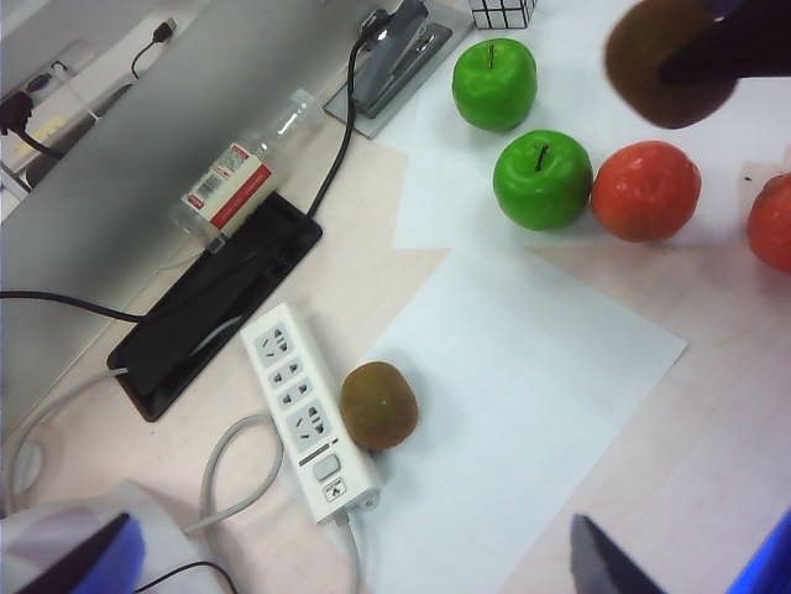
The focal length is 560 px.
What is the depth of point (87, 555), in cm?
8.2
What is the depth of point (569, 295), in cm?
47.3
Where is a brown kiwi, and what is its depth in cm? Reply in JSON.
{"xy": [658, 27], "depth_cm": 28.1}
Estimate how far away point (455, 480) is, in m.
0.446
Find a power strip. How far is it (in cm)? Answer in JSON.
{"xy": [339, 477], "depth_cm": 44.3}
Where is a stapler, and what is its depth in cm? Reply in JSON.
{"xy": [424, 31], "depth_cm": 62.3}
